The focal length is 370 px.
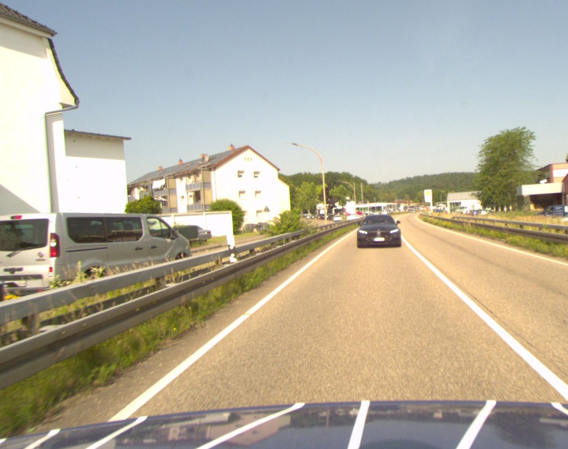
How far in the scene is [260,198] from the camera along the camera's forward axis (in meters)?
52.1

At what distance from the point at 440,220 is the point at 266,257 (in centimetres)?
2942

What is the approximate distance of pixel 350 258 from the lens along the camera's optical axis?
13.4 m

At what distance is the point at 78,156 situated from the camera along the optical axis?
39.8 metres

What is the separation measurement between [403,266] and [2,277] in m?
8.97

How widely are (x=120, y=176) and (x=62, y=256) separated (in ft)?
118

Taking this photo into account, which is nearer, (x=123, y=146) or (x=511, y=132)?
(x=123, y=146)

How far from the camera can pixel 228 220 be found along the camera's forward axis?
126 feet

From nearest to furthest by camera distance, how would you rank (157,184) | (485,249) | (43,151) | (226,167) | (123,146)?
(485,249), (43,151), (123,146), (226,167), (157,184)

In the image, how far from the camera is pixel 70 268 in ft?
28.8

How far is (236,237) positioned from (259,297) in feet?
88.9

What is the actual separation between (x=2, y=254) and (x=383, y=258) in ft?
31.4

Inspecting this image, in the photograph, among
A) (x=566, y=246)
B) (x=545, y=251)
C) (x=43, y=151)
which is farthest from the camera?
(x=43, y=151)

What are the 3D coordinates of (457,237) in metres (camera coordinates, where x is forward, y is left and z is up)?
(18.71, -9.50, -0.77)

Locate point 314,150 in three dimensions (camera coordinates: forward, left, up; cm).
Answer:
(2612, -235, 517)

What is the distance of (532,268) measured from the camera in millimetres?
8848

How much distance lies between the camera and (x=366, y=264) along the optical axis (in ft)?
38.3

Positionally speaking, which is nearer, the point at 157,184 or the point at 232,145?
the point at 232,145

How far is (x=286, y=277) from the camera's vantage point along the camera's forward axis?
10332 millimetres

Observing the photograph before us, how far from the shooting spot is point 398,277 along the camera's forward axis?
8.89 metres

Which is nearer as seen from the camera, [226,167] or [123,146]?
[123,146]

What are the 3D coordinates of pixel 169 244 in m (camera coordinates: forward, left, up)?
(11.68, 3.08, -0.56)

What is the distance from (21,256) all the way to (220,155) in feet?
155
